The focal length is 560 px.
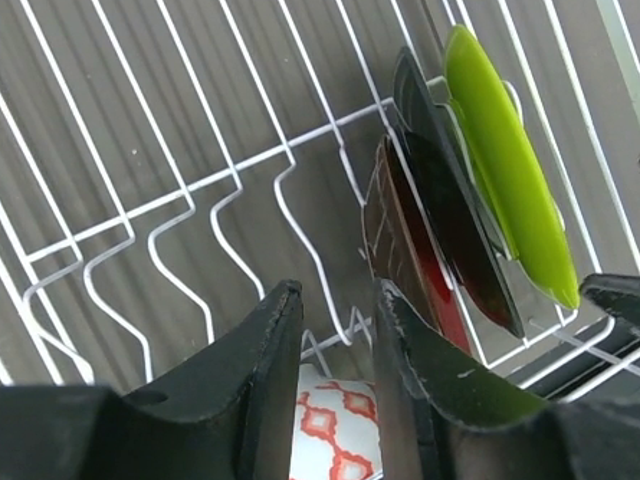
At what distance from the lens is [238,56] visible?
1.034 feet

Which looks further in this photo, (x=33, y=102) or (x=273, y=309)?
(x=33, y=102)

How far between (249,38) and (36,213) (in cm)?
14.9

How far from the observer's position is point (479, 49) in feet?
0.77

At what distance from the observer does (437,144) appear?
215mm

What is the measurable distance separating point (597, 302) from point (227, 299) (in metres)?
0.20

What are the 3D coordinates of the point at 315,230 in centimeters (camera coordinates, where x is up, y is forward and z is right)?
(0.6, 33.3, -0.2)

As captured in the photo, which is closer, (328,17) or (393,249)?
(393,249)

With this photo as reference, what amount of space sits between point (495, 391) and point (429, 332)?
1.11 inches

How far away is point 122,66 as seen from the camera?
0.982ft

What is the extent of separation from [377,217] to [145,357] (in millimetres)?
162

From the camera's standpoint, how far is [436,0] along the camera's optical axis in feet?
1.13

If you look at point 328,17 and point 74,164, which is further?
point 328,17

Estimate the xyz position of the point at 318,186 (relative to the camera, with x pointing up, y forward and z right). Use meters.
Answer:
(0.032, 0.332, -0.001)

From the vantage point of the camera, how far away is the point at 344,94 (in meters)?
0.33

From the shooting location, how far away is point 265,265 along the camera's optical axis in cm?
32.6

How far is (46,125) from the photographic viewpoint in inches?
11.46

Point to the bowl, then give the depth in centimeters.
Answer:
[331,443], 21.8 centimeters
